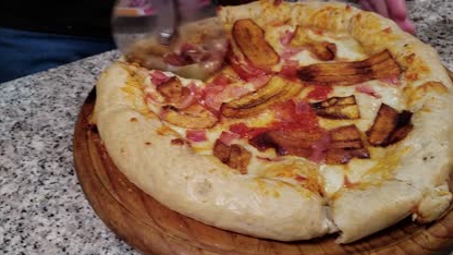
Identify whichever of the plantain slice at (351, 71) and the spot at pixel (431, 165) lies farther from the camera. the plantain slice at (351, 71)
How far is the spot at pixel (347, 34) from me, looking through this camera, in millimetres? 800 mm
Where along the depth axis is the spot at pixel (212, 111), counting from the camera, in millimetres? 716 mm
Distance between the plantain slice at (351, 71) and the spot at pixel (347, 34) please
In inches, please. 2.7 in
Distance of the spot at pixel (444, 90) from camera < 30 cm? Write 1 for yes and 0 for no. 0
